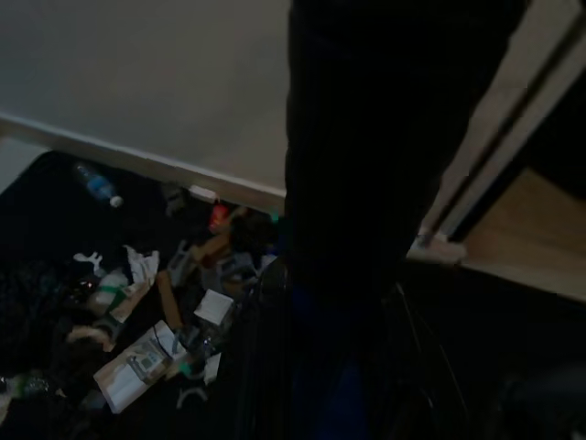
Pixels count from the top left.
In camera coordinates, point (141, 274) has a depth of 91.7 cm.
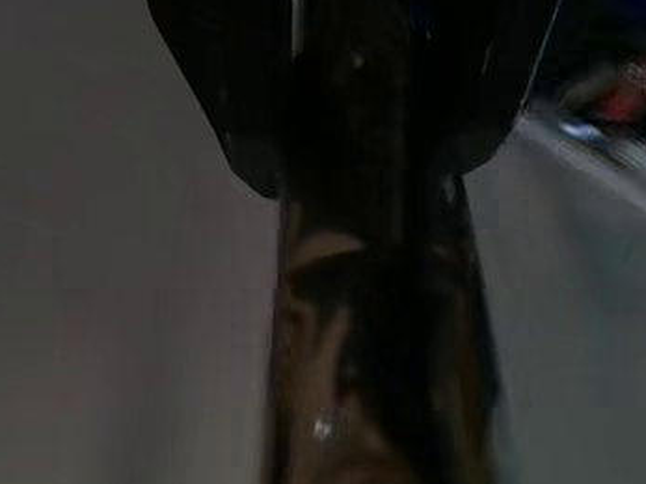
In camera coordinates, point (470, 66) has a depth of 7.3 cm.
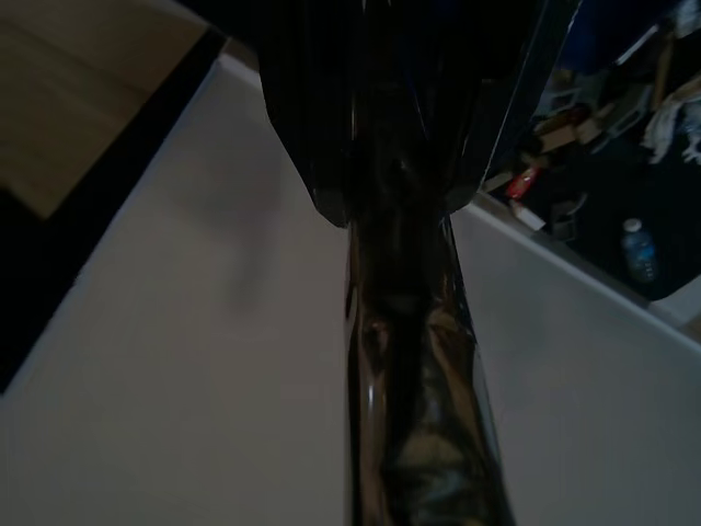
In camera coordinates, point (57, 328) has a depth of 25.3 cm.
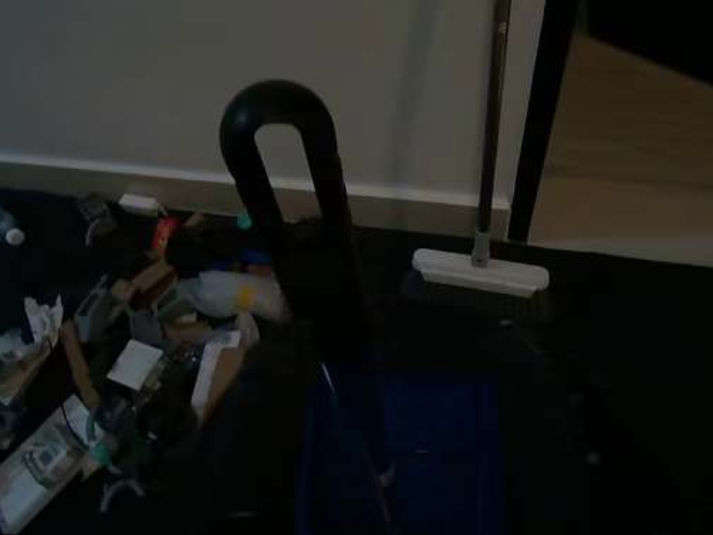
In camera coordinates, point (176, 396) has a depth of 86.0 cm.
